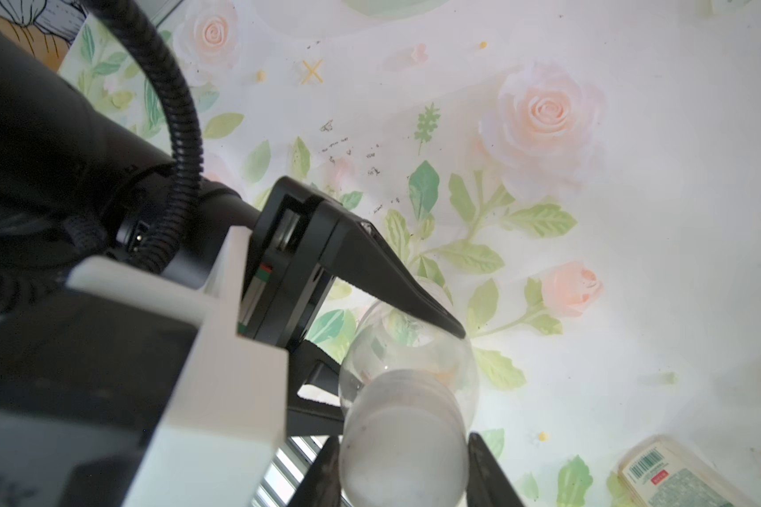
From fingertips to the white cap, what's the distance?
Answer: 1.5 centimeters
